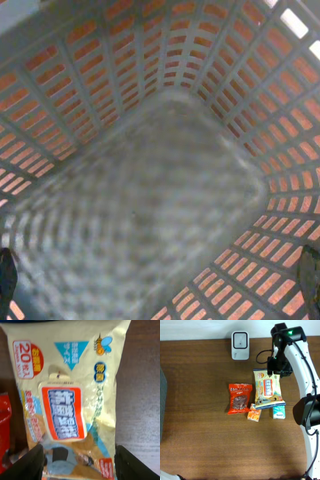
[request] How far forward is the grey basket seen at (140, 178), measured from the fingertips along where the gripper points, in mm?
[reply] About 286 mm, forward only.
[request] Side offset from my fingertips to the grey basket seen at (140, 178), in mm?
[reply] From here, 27 mm left.
